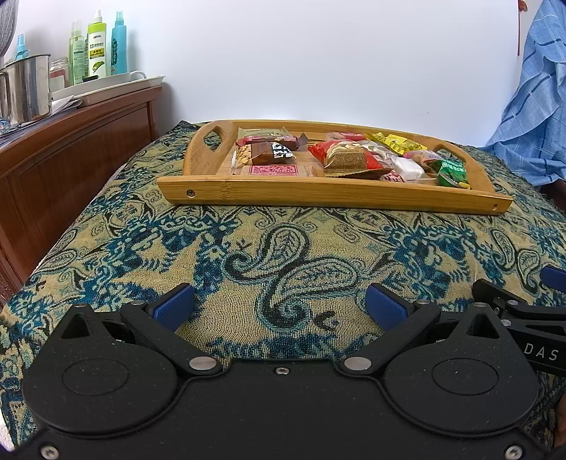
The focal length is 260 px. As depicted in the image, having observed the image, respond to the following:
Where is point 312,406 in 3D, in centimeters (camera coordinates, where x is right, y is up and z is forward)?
(0.6, -3.9, 4.7)

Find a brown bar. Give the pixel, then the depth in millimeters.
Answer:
[268, 150], 280 millimeters

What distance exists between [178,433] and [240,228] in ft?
0.56

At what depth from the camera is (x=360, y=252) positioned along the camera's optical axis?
180mm

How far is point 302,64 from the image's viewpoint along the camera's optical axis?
536 millimetres

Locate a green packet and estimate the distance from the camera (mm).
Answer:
(452,173), 241 mm

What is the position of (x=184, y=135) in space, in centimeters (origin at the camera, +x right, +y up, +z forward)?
(-18.5, 16.6, 45.5)

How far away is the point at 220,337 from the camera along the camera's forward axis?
128 millimetres

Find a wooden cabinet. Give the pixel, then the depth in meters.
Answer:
(71,149), 0.251 meters

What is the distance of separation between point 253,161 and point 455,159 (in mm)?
352

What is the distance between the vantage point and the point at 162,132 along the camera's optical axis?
0.61 m

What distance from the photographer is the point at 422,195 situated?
0.22m

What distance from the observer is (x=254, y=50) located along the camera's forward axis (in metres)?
0.52

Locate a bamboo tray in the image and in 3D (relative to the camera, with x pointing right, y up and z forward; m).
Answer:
(318, 193), at (0.030, 0.025, 0.218)

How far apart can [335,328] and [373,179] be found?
15.3cm

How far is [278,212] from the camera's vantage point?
22.1cm

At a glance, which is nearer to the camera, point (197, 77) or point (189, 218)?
point (189, 218)

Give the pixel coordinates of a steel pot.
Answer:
[25,92]

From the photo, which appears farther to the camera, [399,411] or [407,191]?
[407,191]

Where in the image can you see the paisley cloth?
(283, 247)

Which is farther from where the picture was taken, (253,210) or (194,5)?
(194,5)

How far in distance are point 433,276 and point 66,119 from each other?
0.41m

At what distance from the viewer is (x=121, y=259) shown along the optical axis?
0.17 metres
